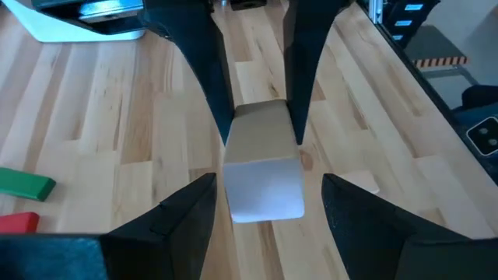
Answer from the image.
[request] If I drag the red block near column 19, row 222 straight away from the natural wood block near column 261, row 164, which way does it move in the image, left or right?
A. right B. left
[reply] B
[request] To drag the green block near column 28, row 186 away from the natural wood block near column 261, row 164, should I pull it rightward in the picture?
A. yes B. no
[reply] B
